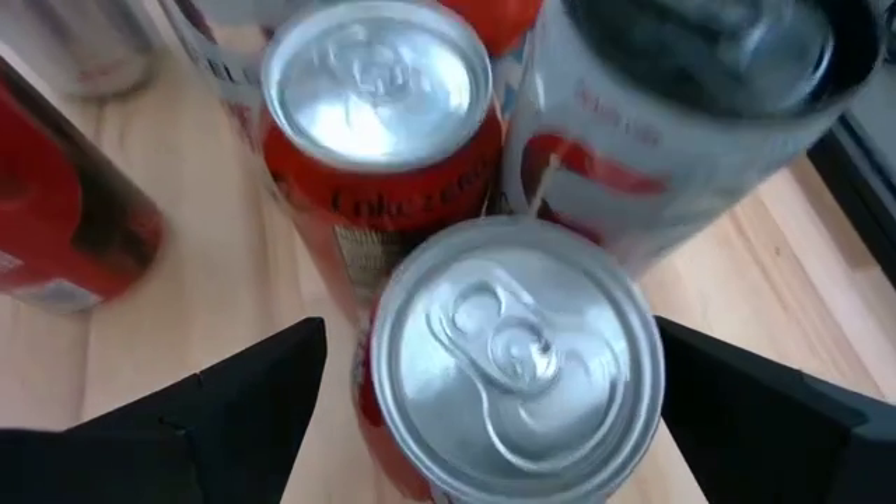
### In a mirror-image copy of this picture, where would the silver-and-red can @ (658, 126) be relative to the silver pull-tab lid @ (517, 356): right or left?
Left

### Does the silver-and-red can @ (658, 126) fall inside the right half of the frame?
Yes

